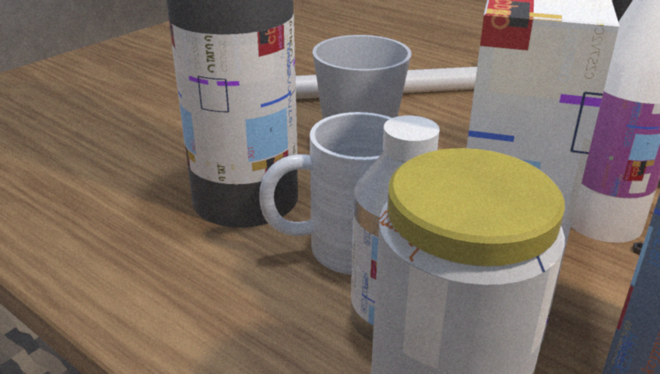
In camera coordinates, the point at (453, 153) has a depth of 313 mm.
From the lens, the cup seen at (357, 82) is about 544 mm away.
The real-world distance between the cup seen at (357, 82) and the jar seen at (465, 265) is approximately 304 mm.
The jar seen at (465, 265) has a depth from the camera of 266 mm.
